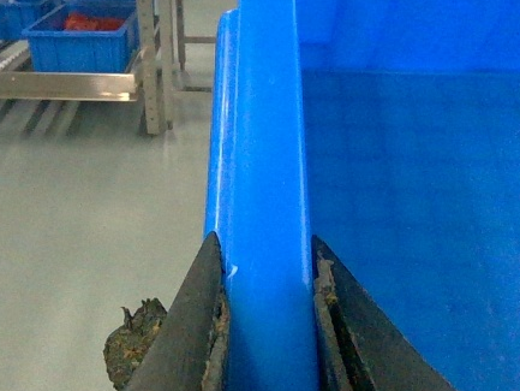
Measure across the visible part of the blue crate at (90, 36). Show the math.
Real span ≈ 39.2 cm
Edges: (23, 36), (137, 37)
Span in the image = √((137 − 23)² + (37 − 36)²) = 114 px
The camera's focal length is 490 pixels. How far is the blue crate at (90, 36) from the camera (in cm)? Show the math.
Depth = focal length × real span ÷ span in the image = 490 × 39.2 ÷ 114 = 168.5 cm
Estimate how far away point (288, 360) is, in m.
0.078
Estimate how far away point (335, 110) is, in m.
0.315
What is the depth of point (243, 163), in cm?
10.3
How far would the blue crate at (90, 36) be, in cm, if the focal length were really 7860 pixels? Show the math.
Depth = focal length × real span ÷ span in the image = 7860 × 39.2 ÷ 114 = 2702.7 cm
